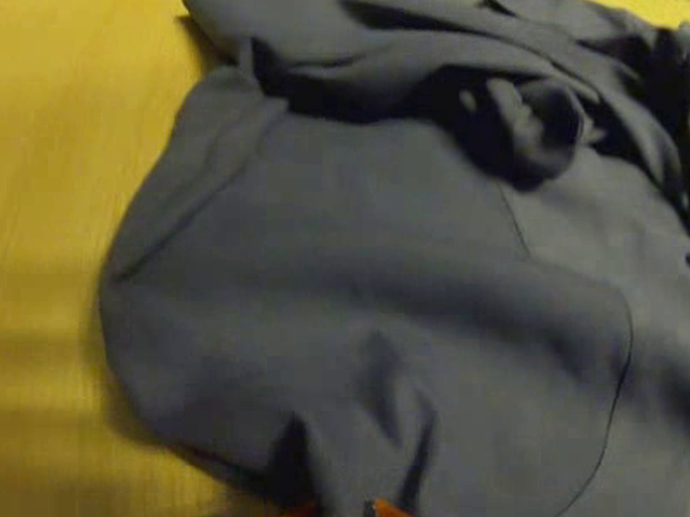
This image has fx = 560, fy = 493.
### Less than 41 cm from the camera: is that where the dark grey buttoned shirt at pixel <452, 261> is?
yes

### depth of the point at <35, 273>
21.5 cm

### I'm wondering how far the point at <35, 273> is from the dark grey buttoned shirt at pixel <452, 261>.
17.8 cm

